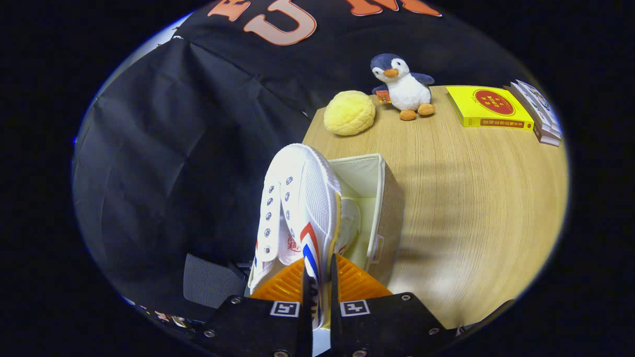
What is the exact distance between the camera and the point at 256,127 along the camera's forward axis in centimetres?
89.7

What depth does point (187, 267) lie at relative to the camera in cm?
54.8

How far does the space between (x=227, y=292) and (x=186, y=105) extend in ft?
3.933

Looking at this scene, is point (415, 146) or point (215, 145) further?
point (215, 145)

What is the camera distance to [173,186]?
58.9 centimetres

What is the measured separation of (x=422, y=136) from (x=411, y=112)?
90mm

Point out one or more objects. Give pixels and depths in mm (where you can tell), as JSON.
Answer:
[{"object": "yellow bun-shaped plush", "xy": [349, 114], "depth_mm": 433}, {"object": "penguin plush", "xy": [403, 86], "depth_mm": 348}, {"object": "yellow book", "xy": [488, 107]}, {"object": "wooden table", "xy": [475, 211]}, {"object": "storage box", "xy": [381, 201], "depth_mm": 181}, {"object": "white canvas shoe", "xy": [298, 211]}]

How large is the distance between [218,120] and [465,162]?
1014 millimetres

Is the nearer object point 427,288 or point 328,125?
point 427,288

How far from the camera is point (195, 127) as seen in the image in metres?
0.657

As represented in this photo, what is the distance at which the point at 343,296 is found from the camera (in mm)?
74

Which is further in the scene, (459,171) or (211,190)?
(211,190)

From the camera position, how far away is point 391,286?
0.233 m

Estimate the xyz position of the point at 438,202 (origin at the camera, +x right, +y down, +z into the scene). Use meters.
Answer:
(0.237, 0.050, 0.273)

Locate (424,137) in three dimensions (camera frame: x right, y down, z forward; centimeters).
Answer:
(26.9, -12.4, 36.1)

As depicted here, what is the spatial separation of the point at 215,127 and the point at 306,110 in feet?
1.792

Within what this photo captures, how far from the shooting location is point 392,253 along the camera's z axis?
23.5cm

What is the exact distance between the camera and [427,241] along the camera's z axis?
248 millimetres
